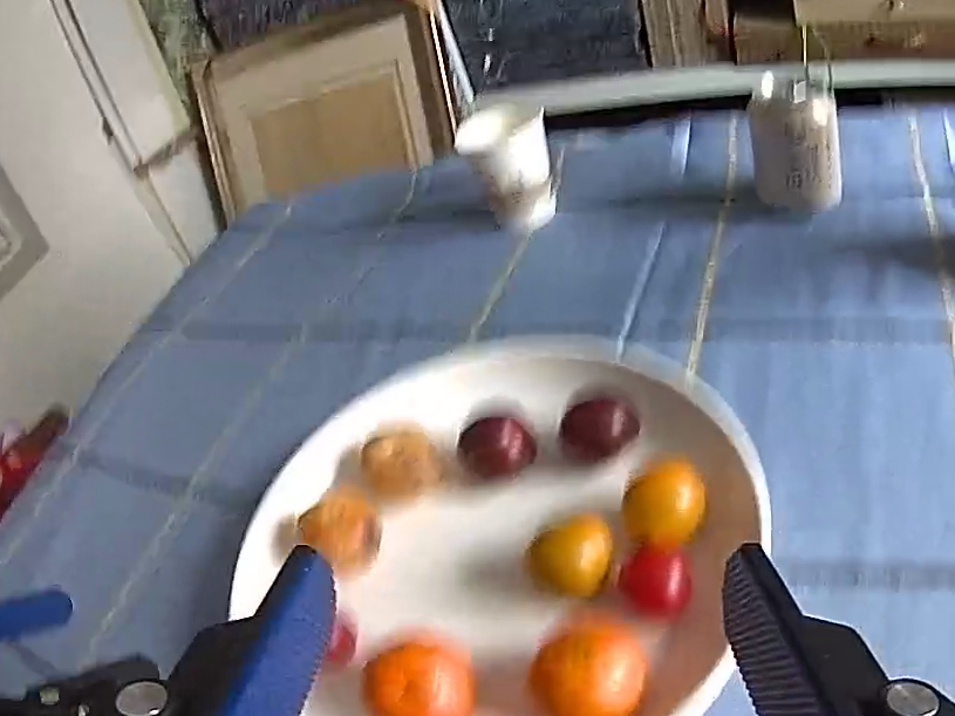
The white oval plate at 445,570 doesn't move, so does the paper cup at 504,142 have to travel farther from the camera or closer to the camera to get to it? closer
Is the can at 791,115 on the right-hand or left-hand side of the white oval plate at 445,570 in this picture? right
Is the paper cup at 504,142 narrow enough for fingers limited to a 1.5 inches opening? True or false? false
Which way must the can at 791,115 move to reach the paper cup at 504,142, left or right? left
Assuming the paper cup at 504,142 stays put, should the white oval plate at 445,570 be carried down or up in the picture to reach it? up
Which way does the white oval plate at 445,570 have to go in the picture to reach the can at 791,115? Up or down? up
